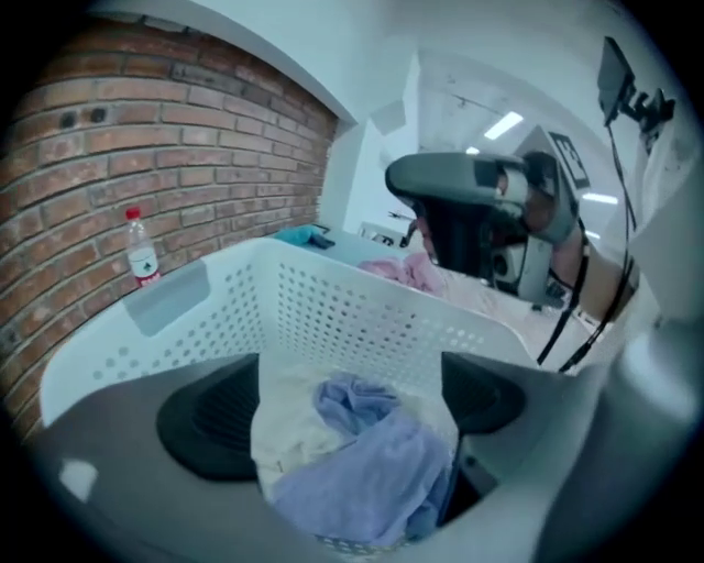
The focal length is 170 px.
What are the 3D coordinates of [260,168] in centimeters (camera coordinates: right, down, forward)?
(-36.1, -41.2, 52.9)

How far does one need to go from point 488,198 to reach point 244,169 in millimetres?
692

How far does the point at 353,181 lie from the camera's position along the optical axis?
95.2 centimetres

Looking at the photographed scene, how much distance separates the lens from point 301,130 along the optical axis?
0.611 metres

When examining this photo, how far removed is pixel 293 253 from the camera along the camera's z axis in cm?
19.1

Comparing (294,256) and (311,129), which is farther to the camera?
(311,129)

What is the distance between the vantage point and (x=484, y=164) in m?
0.098

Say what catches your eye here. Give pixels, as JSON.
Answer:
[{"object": "blue cloth", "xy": [367, 462]}]

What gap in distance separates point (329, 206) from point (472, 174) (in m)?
1.056

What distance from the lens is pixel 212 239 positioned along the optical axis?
0.466 m

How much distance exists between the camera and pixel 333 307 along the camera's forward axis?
203 millimetres

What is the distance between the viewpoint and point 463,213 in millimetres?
121

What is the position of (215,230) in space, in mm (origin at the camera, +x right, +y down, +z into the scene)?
(-474, -153, 461)

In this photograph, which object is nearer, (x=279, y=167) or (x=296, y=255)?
(x=296, y=255)

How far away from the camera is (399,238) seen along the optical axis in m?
1.431

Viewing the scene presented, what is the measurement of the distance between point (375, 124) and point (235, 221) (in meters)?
1.031

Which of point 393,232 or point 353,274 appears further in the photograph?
point 393,232

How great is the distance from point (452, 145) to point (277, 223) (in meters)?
5.480
